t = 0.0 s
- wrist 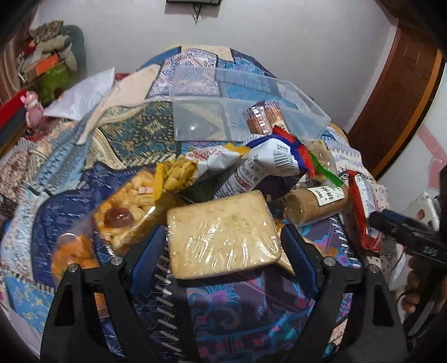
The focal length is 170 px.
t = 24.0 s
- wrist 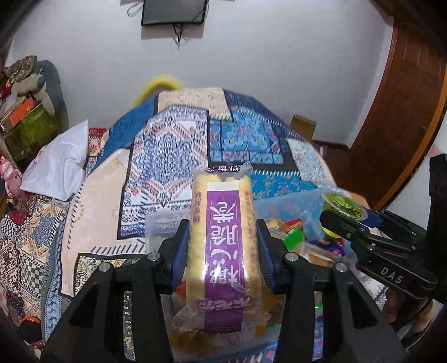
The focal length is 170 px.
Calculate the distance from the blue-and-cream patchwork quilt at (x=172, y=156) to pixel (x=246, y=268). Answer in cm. approximately 30.7 cm
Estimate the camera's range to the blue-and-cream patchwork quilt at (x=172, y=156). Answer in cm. approximately 35.3 cm
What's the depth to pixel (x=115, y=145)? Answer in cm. approximately 38.4 cm
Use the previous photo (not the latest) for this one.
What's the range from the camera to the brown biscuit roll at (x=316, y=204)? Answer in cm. approximately 15.6 cm
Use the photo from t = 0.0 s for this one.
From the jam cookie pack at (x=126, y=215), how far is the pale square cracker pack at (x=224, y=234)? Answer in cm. approximately 8.0 cm
